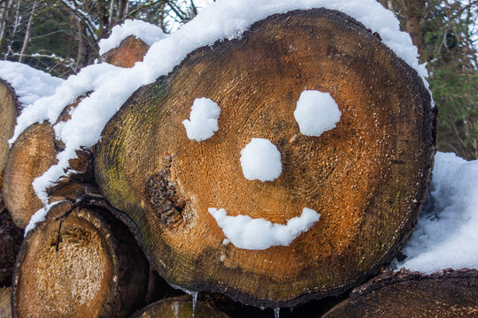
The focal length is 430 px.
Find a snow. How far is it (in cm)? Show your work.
Location: (262, 229)
Opposite edges: (222, 230), (318, 220)
Apparent size = √((318 - 222)² + (230 - 220)²) = 97 px
Physical size ≈ 14.8 cm
Depth = focal length × physical size / apparent size = 430 × 14.8 / 97 = 65.6 cm
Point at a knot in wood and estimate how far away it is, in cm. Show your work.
Location: (165, 199)
Opposite edges: (156, 174), (175, 226)
Apparent size = √((175 - 156)² + (226 - 174)²) = 55 px
Physical size ≈ 9.4 cm
Depth = focal length × physical size / apparent size = 430 × 9.4 / 55 = 73.5 cm
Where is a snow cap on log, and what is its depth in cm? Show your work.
Location: (133, 31)
Opposite edges: (99, 41), (160, 28)
Apparent size = √((160 - 99)² + (41 - 28)²) = 62 px
Physical size ≈ 18.0 cm
Depth = focal length × physical size / apparent size = 430 × 18.0 / 62 = 124.8 cm
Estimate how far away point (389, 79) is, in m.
0.663
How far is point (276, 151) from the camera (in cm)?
68.0
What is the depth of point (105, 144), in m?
0.778
